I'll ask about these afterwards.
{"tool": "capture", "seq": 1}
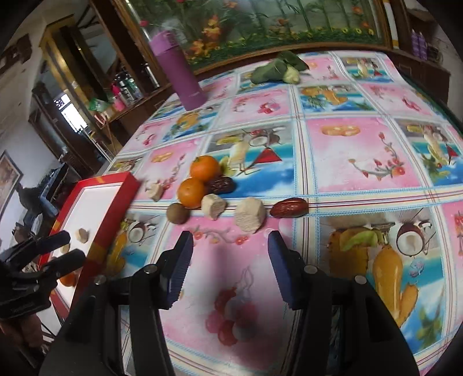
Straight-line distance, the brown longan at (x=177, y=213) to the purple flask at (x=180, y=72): 14.0 inches.
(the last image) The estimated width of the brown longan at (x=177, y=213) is 1.0 inches.
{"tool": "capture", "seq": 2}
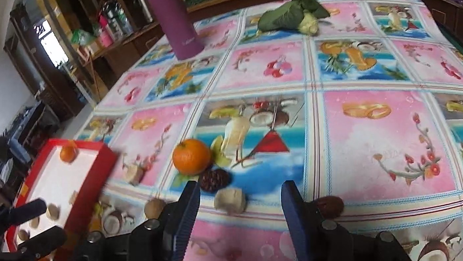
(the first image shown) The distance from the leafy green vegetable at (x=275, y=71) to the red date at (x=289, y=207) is 13.7 inches.
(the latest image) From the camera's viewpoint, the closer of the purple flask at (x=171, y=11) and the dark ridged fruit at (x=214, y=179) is the dark ridged fruit.
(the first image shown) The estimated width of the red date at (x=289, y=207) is 0.7 inches.
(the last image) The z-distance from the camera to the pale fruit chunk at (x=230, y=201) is 5.5 inches.
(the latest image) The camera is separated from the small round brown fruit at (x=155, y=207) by 6.2 inches.
